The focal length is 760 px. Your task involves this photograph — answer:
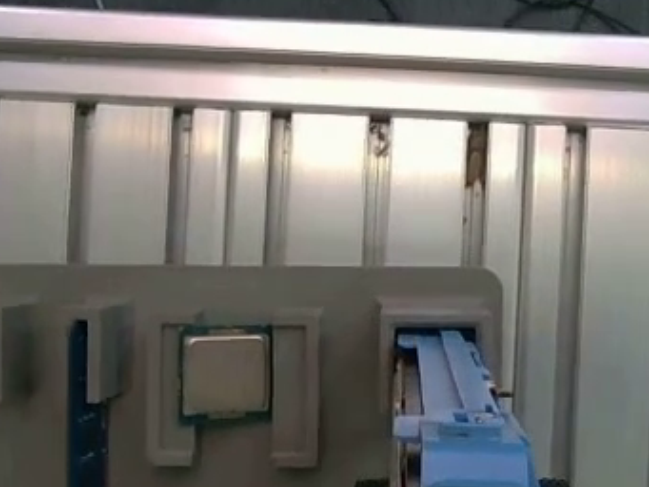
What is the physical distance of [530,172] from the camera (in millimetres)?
301

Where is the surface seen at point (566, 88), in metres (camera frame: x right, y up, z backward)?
(0.099, 0.064, -0.300)

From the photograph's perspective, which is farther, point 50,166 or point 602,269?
point 50,166

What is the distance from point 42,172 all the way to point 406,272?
15.4 centimetres

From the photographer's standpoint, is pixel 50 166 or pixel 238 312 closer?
pixel 238 312

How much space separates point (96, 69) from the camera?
1.044 ft

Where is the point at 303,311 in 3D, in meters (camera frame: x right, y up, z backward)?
(-0.007, -0.026, -0.294)

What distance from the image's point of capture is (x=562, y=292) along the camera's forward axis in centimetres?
30.0

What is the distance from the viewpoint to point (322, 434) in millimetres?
299

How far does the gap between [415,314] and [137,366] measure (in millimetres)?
112

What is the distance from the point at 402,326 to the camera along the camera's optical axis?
0.895ft

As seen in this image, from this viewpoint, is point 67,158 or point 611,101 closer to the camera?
point 611,101

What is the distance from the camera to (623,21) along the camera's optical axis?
111.0 cm

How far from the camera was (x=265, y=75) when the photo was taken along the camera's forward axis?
1.023ft

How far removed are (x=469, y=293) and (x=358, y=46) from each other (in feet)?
0.36

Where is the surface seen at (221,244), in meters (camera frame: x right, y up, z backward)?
(-0.041, 0.000, -0.312)

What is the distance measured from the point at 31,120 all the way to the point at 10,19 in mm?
41

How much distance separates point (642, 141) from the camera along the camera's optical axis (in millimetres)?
295

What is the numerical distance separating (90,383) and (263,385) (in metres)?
0.06

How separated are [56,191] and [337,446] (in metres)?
0.15

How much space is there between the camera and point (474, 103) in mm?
303
